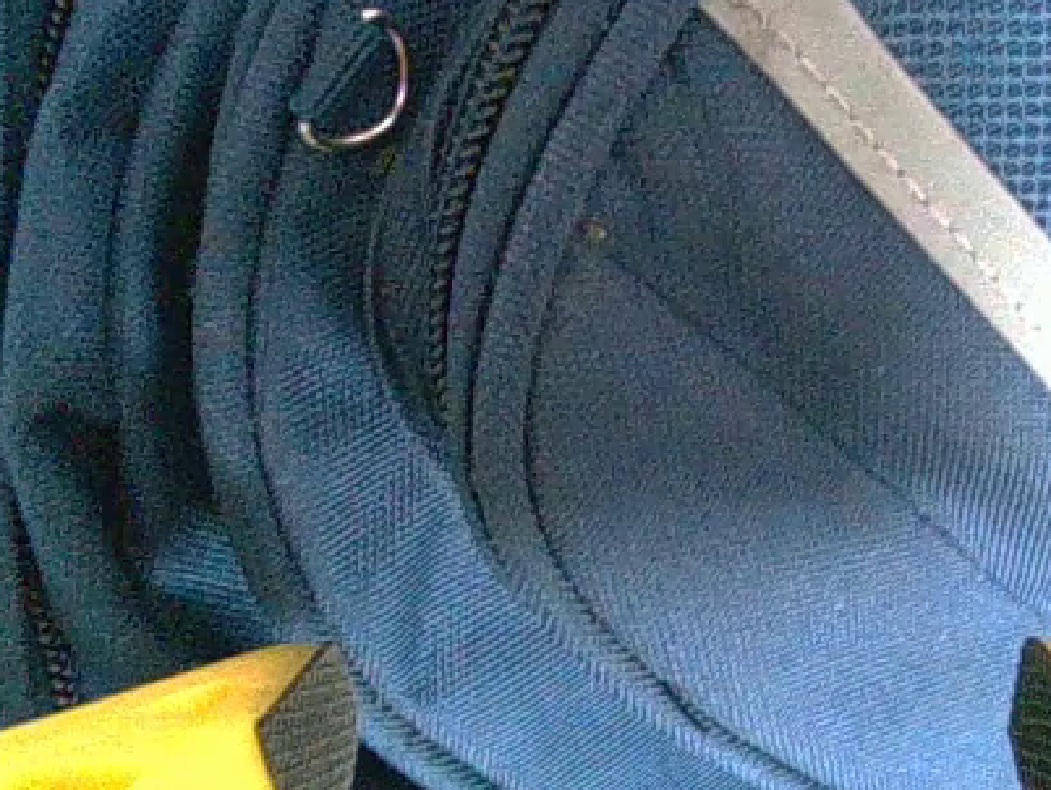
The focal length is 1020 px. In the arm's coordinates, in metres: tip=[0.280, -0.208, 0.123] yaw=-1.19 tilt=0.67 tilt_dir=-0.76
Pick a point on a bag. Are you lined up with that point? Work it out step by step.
Bag: pixel (513, 354)
Going straight down, the gripper lands at: (553, 594)
Offset right in the image: about -0.005 m
Offset up in the image: about 0.029 m
Image right, in the arm's axes = (cos(yaw), sin(yaw)) = (cos(-1.19), sin(-1.19)) = (0.372, -0.928)
Image up, in the arm's axes = (-sin(yaw), cos(yaw)) = (0.928, 0.372)
Move = offset right * image right + offset up * image up = -0.005 * (0.372, -0.928) + 0.029 * (0.928, 0.372) = (0.025, 0.015) m
Target = tip + move = (0.280, -0.208) + (0.025, 0.015) = (0.305, -0.193) m
Length of the move = sqrt(0.025^2 + 0.015^2) = 0.029 m
Lined up (within 0.02 m)? 0.029 >= 0.02, so no
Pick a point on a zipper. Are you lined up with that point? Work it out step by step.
Zipper: pixel (466, 132)
Going straight down, the gripper lands at: (553, 594)
Offset right in the image: about -0.008 m
Offset up in the image: about 0.051 m
Image right, in the arm's axes = (cos(yaw), sin(yaw)) = (cos(-1.19), sin(-1.19)) = (0.372, -0.928)
Image up, in the arm's axes = (-sin(yaw), cos(yaw)) = (0.928, 0.372)
Move = offset right * image right + offset up * image up = -0.008 * (0.372, -0.928) + 0.051 * (0.928, 0.372) = (0.044, 0.026) m
Target = tip + move = (0.280, -0.208) + (0.044, 0.026) = (0.324, -0.182) m
Length of the move = sqrt(0.044^2 + 0.026^2) = 0.051 m
Lined up (within 0.02 m)? 0.051 >= 0.02, so no
